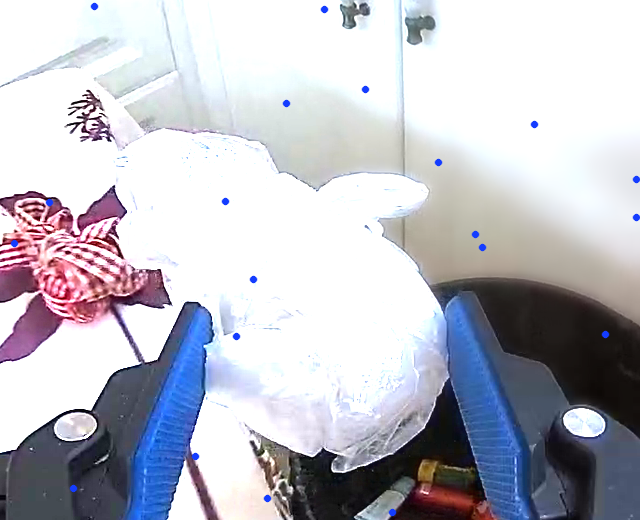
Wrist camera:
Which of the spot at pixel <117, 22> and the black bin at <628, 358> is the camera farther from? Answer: The spot at pixel <117, 22>
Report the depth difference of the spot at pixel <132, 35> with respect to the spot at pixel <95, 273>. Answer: 53.5 cm
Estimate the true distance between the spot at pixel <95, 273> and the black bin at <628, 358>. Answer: 37.5 cm
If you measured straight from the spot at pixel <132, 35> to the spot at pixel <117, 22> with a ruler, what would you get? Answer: 3.4 cm
